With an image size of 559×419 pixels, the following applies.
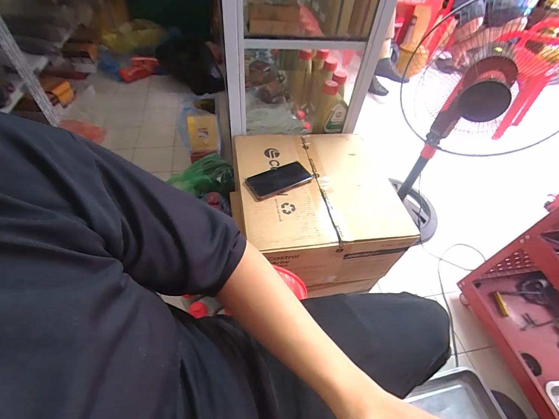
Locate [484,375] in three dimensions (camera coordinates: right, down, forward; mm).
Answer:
(693, 563, 915)

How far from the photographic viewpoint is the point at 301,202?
66.9 cm

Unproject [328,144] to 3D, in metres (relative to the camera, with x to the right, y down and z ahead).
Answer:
(0.151, -0.201, 0.841)

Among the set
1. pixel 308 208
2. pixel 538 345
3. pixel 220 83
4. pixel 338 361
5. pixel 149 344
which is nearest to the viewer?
pixel 149 344

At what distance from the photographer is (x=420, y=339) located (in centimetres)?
41.2

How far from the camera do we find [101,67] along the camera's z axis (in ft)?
7.006

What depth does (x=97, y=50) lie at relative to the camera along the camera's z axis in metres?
2.179

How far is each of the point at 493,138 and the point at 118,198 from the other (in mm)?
2413

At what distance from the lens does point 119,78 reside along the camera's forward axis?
77.92 inches

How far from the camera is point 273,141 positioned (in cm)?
81.2

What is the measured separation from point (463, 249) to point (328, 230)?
3.144 ft

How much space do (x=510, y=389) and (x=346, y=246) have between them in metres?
0.832

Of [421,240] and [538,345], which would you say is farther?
[421,240]

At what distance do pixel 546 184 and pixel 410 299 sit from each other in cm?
140.4

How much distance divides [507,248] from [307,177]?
2.176 feet

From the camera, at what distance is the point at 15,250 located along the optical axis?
0.138m

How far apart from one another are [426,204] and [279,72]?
0.897 m

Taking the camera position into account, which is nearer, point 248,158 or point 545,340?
point 248,158

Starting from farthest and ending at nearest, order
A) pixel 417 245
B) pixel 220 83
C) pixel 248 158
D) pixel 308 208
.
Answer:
pixel 220 83 → pixel 417 245 → pixel 248 158 → pixel 308 208

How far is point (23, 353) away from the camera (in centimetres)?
12.3

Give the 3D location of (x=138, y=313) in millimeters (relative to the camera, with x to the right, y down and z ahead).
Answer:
(-99, 73, 190)

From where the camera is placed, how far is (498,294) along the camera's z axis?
3.335ft

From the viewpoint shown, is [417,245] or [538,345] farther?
[417,245]
